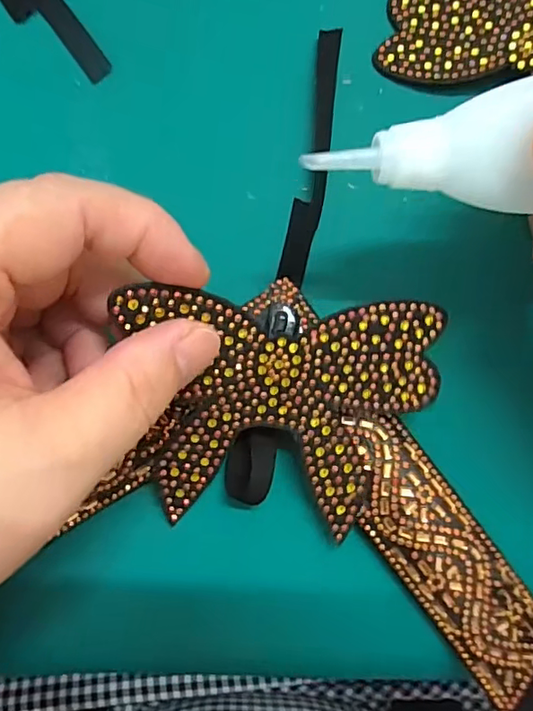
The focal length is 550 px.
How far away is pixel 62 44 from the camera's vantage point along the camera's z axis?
19.0 cm

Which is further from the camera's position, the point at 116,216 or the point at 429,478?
the point at 429,478

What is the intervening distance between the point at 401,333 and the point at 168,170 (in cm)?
9.9

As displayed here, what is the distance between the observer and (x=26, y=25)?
190 millimetres

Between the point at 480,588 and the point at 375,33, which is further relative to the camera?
the point at 375,33

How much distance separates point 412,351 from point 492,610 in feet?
0.279

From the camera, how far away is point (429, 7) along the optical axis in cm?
19.2

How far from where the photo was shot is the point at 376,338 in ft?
0.530

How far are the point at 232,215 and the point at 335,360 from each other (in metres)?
0.068

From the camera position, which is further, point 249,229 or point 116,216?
point 249,229

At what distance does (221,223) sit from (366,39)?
0.081m

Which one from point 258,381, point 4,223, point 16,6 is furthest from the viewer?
point 16,6

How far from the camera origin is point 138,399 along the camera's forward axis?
129 mm

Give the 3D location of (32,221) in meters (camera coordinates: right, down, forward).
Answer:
(-0.046, -0.027, 0.110)

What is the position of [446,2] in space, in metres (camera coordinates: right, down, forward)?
(0.062, -0.122, 0.191)

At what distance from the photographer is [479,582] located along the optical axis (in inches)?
6.74

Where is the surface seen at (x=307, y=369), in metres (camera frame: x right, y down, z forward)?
(0.012, 0.004, 0.162)

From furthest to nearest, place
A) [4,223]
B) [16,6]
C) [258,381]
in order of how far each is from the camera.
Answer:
[16,6]
[258,381]
[4,223]

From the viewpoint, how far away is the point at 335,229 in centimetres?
18.8

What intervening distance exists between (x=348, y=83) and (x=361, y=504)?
0.142 metres

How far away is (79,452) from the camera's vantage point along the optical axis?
4.58 inches

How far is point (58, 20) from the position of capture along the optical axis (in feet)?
0.621

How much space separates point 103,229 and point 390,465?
0.109 m
